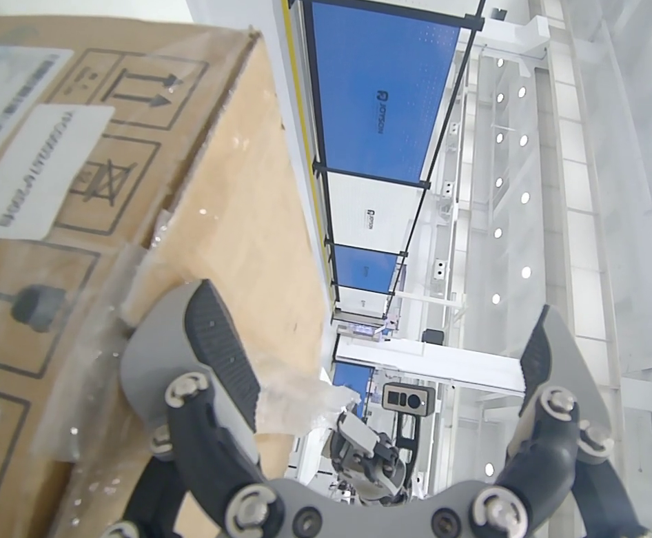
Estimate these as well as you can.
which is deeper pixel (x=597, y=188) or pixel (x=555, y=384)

Pixel (x=597, y=188) is further away.

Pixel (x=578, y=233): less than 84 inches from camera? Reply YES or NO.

NO

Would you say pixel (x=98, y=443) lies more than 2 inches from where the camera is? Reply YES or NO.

YES

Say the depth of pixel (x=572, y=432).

Depth: 2.6 inches.

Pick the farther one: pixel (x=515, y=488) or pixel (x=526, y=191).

Pixel (x=526, y=191) lies farther out.

